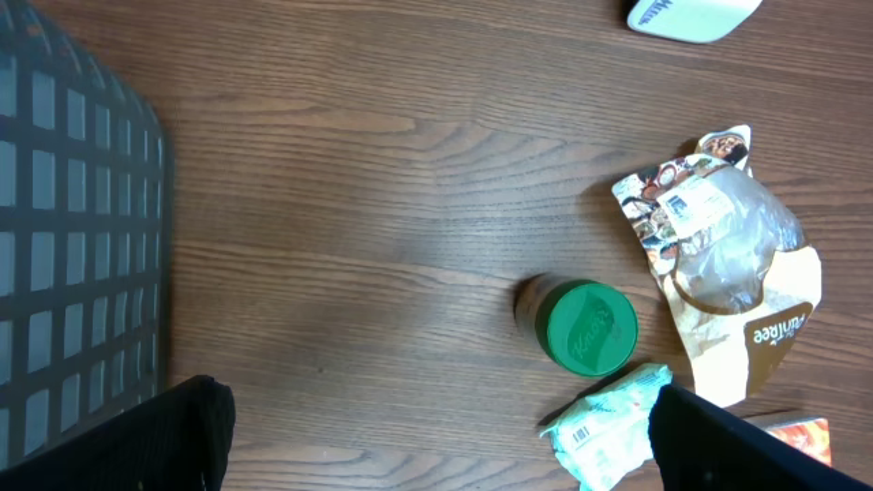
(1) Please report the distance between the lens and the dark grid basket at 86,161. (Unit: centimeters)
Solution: 22 centimeters from the camera.
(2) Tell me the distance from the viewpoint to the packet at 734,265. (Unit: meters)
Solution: Its depth is about 0.36 meters.
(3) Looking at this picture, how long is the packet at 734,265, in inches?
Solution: It's about 7 inches long.
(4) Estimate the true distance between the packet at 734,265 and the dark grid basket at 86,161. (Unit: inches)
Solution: Approximately 18 inches.
